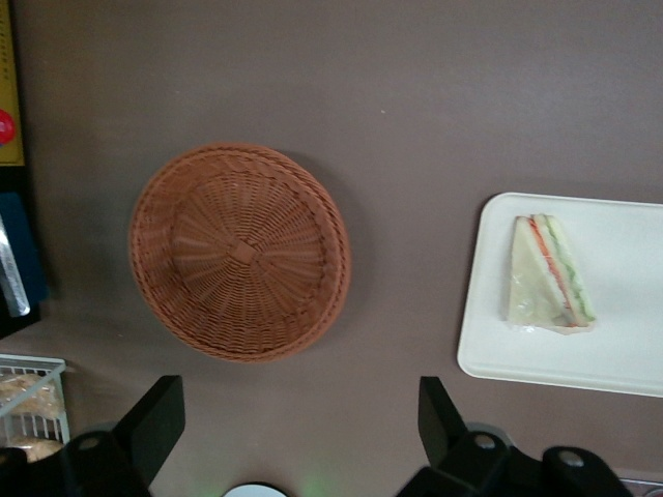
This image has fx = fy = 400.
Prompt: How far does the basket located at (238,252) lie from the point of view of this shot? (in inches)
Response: 21.8 inches.

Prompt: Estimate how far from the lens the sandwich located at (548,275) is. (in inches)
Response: 18.3 inches.

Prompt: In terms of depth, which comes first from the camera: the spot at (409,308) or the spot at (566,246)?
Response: The spot at (566,246).

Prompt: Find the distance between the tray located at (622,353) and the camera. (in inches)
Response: 21.7 inches.

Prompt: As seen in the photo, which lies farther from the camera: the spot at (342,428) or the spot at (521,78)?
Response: The spot at (342,428).

